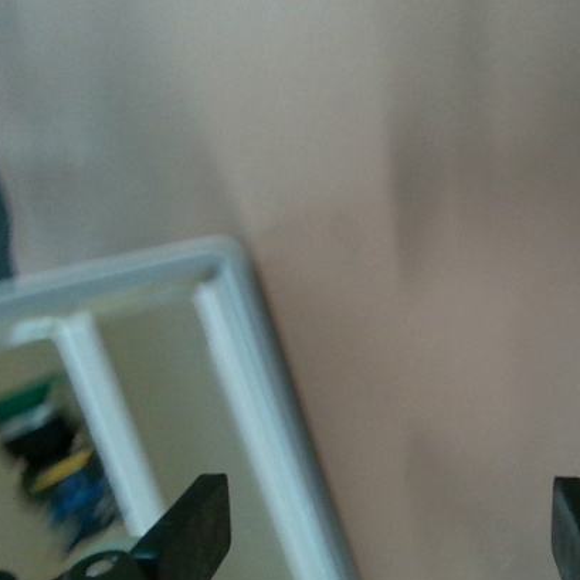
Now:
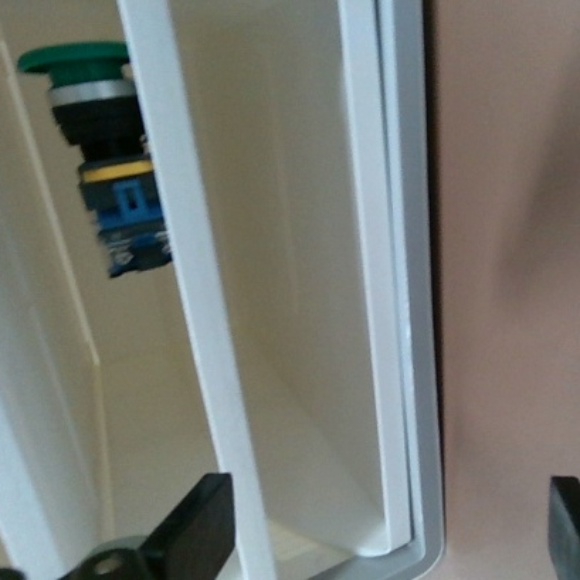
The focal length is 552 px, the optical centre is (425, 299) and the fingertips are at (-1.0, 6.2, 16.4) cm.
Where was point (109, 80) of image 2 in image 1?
[43, 403]
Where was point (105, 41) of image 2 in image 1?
[36, 376]
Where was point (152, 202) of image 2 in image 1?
[93, 479]
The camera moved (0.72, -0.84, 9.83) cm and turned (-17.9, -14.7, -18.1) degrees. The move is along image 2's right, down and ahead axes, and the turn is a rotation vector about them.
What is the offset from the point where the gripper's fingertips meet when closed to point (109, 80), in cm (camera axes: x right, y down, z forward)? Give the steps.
In image 1: (43, 403)
Lens distortion: small
Without the rotation = (43, 403) rotated by (17.9, 14.7, 18.1) degrees = (232, 139)
Parallax in x = 232 - 109 = 123 px
Pixels from centre = 232 - 425 = -193 px
Depth = (focal length * move right - pixels from centre * move ahead) / parallax = (552 * 0.72 - (-193) * 9.83) / 123 = (397.44 - (-1897.19)) / 123 = 2294.63 / 123 = 18.7 cm
Right of the camera = (x - centre x) * depth / focal length = (109 - 425) * 18.7 / 552 = -10.7 cm
Down from the camera = (y - centre y) * depth / focal length = (80 - 299) * 18.7 / 552 = -7.4 cm
Offset = (right, down, depth) - fingertips = (-10.7, -7.4, 18.7) - (-1.0, 6.2, 16.4) = (-9.7, -13.6, 2.3) cm
Between the fingers? no
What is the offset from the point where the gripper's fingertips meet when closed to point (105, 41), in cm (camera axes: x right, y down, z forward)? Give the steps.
In image 1: (36, 376)
Lens distortion: small
Without the rotation = (36, 376) rotated by (17.9, 14.7, 18.1) degrees = (230, 112)
Parallax in x = 230 - 105 = 125 px
Pixels from centre = 230 - 425 = -195 px
Depth = (focal length * move right - pixels from centre * move ahead) / parallax = (552 * 0.72 - (-195) * 9.83) / 125 = (397.44 - (-1916.85)) / 125 = 2314.29 / 125 = 18.5 cm
Right of the camera: about -10.8 cm
Down from the camera: about -8.8 cm
Offset = (right, down, depth) - fingertips = (-10.8, -8.8, 18.5) - (-1.0, 6.2, 16.4) = (-9.8, -15.0, 2.1) cm
Between the fingers? no
